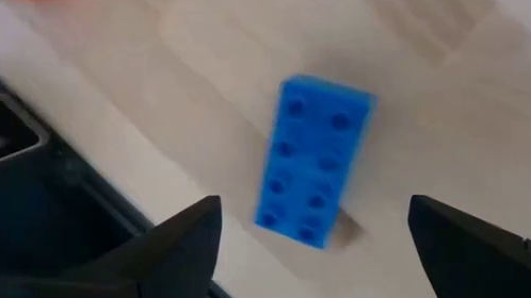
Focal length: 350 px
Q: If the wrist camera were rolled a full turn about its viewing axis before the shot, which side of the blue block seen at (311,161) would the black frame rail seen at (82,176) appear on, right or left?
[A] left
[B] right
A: A
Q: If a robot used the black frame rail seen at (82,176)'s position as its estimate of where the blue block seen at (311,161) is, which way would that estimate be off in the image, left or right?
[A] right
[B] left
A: B
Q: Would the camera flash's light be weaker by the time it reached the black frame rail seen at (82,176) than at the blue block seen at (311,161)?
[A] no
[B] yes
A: B
